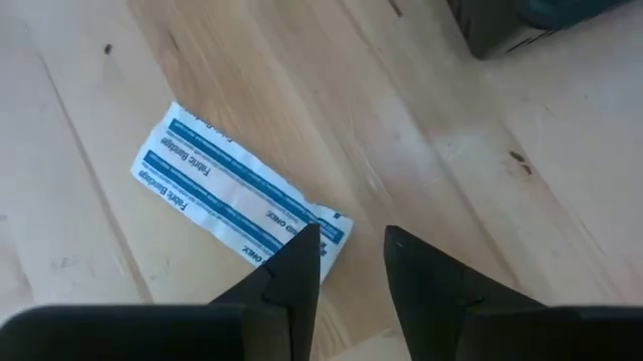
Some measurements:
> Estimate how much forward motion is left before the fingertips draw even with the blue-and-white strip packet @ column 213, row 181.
2.3 centimeters
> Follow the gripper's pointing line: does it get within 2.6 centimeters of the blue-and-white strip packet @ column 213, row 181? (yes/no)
No
